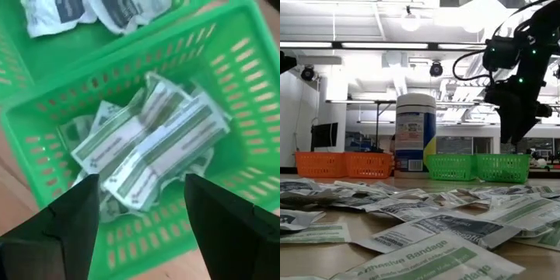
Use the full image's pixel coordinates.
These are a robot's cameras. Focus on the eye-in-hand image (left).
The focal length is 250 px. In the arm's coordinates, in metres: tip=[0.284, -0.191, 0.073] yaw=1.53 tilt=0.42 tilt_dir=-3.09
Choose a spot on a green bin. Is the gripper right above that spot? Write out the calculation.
Green bin: pixel (273, 148)
Where the gripper would land: (139, 173)
Gap right in the picture ≈ 0.089 m
Gap up in the picture ≈ 0.018 m
Picture right, in the arm's axes = (cos(yaw), sin(yaw)) = (cos(1.53), sin(1.53)) = (0.041, 0.999)
Picture up, in the arm's axes = (-sin(yaw), cos(yaw)) = (-0.999, 0.041)
Move = gap right · picture right + gap up · picture up = 0.089 · (0.041, 0.999) + 0.018 · (-0.999, 0.041) = (-0.014, 0.090) m
Goal = tip + move = (0.284, -0.191) + (-0.014, 0.090) = (0.270, -0.101) m
Length of the move = √((-0.014)² + 0.090²) = 0.091 m
Lined up (within 0.02 m)? 0.091 ≥ 0.02, so no
